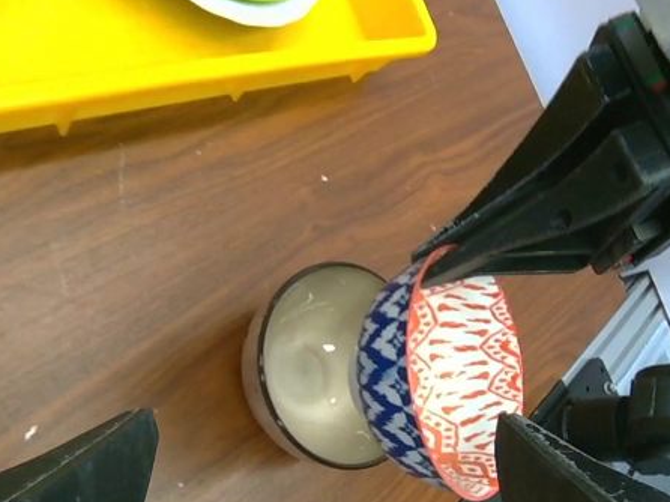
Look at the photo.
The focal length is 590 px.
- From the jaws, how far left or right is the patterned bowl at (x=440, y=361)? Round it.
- Estimate: 0.06 m right.
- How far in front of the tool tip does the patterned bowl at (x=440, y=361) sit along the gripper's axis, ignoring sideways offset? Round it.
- Something like 0.12 m.
